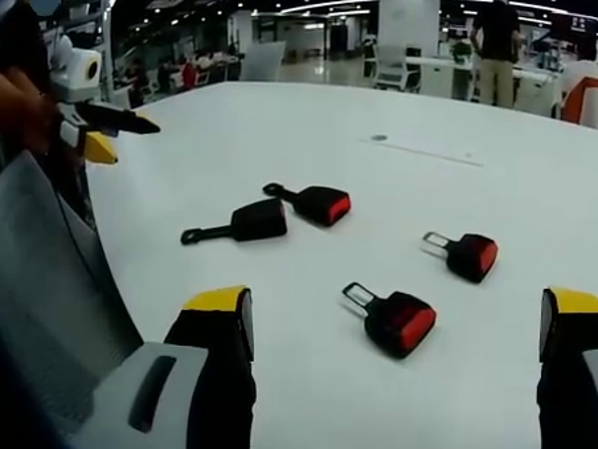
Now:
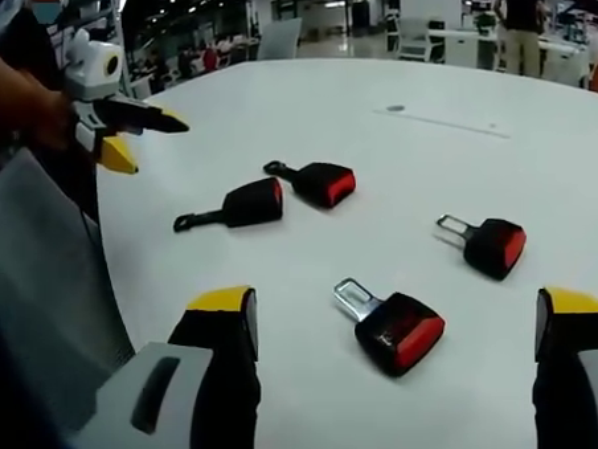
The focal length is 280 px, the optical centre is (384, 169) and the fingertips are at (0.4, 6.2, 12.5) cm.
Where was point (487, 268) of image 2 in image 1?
[466, 273]
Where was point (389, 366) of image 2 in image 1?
[394, 348]
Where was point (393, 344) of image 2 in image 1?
[398, 330]
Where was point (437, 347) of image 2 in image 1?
[431, 334]
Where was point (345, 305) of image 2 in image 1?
[353, 304]
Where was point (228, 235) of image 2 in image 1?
[236, 248]
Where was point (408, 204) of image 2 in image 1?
[396, 223]
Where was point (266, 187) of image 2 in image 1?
[271, 207]
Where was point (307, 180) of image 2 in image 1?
[307, 202]
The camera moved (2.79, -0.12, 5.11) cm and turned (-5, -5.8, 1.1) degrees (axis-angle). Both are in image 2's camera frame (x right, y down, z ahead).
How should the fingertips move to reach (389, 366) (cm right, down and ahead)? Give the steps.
In image 1: (394, 348)
Lens distortion: too large to triangulate
Depth by eye ≈ 14.9 cm
Right of the camera ≈ 0.3 cm
Down from the camera ≈ 12.8 cm
Offset = (right, down, depth) - fingertips = (0.3, 12.8, 14.9) - (0.4, 6.2, 12.5) = (-0.1, 6.6, 2.4) cm
Between the fingers? no
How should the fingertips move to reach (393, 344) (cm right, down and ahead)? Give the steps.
In image 1: (398, 330)
Lens distortion: noticeable, but triangulation still works here
Corrected for the turn = (398, 330) rotated by (5, 5.8, -1.1) degrees = (428, 300)
Shift in y = 300 - 344 = -44 px
Pixels from centre = 300 - 169 = 131 px
Depth = (focal length * move down - pixels from centre * move ahead) / shift = (280 * (-0.12) - 131 * 5.11) / (-44) = (-33.6 - 669.41) / (-44) = -703.01 / (-44) = 16.0 cm
Right of the camera ≈ 0.6 cm
Down from the camera ≈ 11.7 cm
Offset = (right, down, depth) - fingertips = (0.6, 11.7, 16.0) - (0.4, 6.2, 12.5) = (0.2, 5.5, 3.5) cm
Between the fingers? no
